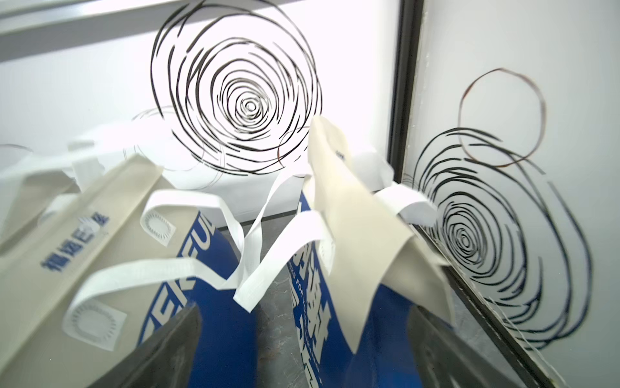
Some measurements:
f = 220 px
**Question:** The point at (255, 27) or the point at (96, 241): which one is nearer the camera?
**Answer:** Closer: the point at (96, 241)

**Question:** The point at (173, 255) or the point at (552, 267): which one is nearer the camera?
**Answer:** Closer: the point at (173, 255)

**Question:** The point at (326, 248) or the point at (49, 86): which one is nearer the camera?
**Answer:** Closer: the point at (326, 248)

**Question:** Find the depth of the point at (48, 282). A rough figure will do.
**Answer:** 12 centimetres.

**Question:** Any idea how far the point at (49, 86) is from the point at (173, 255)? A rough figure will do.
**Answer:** Around 43 centimetres.

